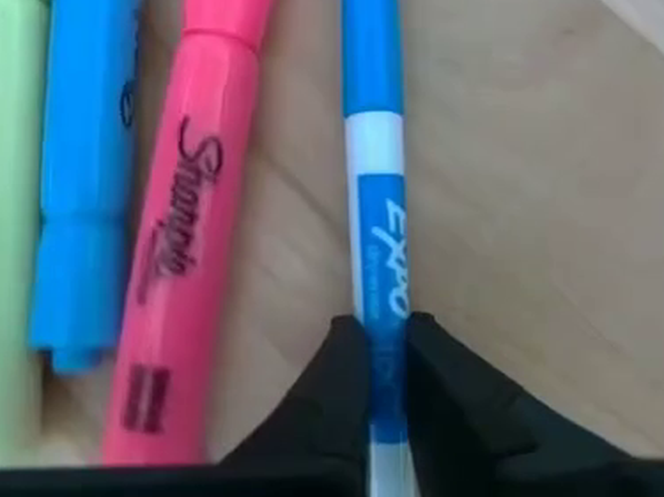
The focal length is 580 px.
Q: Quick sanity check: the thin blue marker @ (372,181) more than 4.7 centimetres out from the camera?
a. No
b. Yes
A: b
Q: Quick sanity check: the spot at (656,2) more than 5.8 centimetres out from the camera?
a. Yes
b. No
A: a
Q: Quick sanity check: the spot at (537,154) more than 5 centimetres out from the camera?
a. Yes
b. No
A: a
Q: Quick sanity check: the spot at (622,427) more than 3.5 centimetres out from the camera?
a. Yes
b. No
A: a
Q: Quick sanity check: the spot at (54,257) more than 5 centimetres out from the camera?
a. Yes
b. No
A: a
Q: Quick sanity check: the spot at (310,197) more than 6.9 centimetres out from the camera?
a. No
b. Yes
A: b
